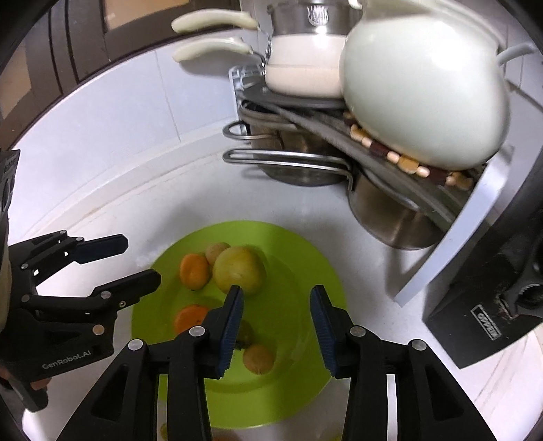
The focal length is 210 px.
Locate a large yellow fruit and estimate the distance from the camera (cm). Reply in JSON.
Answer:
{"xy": [239, 269], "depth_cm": 17.8}

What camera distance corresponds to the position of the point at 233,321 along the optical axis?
89 millimetres

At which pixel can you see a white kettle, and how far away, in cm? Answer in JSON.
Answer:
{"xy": [423, 99], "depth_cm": 8.5}

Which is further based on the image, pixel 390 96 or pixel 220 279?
pixel 220 279

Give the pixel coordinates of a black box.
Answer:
(489, 300)

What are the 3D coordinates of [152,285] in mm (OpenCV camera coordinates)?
(-84, 44, 128)

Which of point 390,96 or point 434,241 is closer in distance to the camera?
point 390,96

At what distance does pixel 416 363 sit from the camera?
0.160ft

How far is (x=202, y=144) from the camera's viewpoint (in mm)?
387

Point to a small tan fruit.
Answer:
(216, 252)

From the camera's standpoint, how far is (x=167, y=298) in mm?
201

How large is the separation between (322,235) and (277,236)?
0.058m

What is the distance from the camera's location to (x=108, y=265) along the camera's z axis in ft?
0.808

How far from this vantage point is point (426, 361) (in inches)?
1.90

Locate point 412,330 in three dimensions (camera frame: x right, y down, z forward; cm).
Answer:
(14.3, 11.0, 16.0)

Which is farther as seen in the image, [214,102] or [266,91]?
[214,102]

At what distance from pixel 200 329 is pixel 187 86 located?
38.9cm

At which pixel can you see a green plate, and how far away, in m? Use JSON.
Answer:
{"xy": [308, 258], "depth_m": 0.213}

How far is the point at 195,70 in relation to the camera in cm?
29.3

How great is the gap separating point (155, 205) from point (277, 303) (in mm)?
262

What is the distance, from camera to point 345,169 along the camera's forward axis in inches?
9.41

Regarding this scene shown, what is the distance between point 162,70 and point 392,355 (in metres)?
0.441
